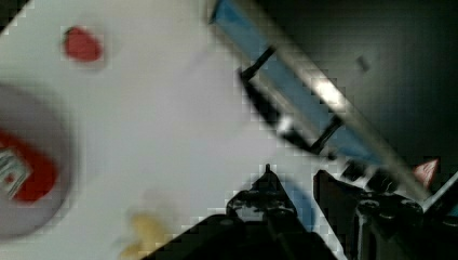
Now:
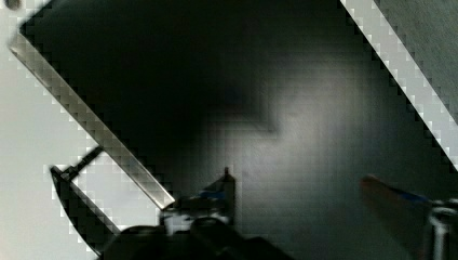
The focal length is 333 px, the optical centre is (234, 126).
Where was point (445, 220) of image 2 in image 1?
on the gripper
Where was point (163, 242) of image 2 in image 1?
on the gripper
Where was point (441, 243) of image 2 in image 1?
on the gripper
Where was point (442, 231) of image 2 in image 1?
on the gripper
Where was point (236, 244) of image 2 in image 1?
on the gripper
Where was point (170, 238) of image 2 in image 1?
on the gripper
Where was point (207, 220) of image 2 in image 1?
on the gripper
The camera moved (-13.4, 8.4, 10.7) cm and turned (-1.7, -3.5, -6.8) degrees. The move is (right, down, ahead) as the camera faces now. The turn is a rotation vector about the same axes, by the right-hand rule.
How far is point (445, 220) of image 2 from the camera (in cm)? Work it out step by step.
Match in image 1: it moves with the camera, so can't triangulate
Estimated depth ≈ 11.4 cm
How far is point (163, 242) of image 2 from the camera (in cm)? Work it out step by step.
Match in image 1: it moves with the camera, so can't triangulate
Estimated depth ≈ 10.2 cm
